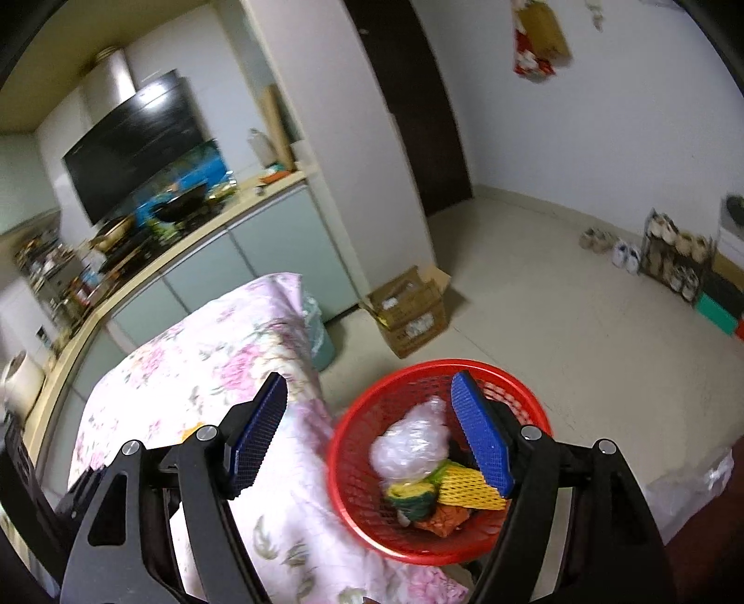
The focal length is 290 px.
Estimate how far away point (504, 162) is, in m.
1.720
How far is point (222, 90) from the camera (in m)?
1.099
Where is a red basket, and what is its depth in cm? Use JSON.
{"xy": [355, 491], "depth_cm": 23.6}
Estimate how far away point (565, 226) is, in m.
1.454
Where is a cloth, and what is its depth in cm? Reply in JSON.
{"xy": [210, 364], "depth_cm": 39.3}
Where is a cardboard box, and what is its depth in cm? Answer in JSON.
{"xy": [409, 313], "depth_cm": 106.9}
